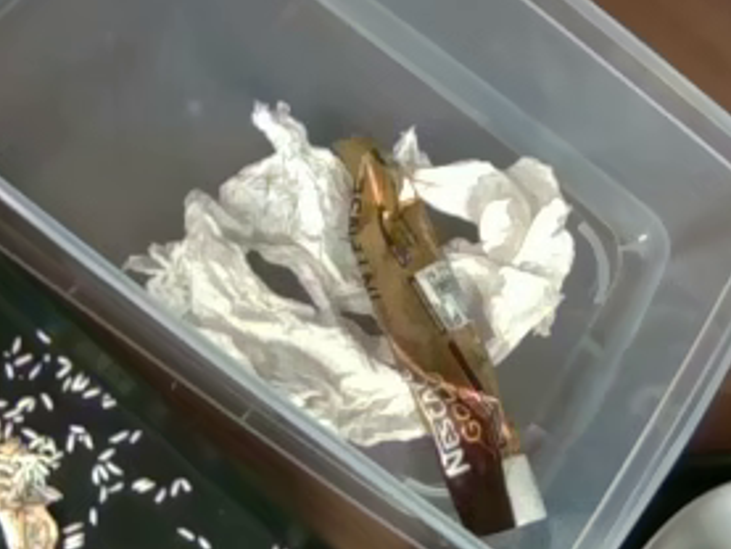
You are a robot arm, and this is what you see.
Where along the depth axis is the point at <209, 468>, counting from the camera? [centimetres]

34.5 centimetres

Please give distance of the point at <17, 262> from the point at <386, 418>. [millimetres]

159 millimetres

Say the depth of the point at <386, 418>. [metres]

0.346 metres

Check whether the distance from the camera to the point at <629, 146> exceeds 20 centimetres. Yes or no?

yes

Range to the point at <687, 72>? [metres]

0.441 metres

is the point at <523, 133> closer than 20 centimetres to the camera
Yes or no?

no

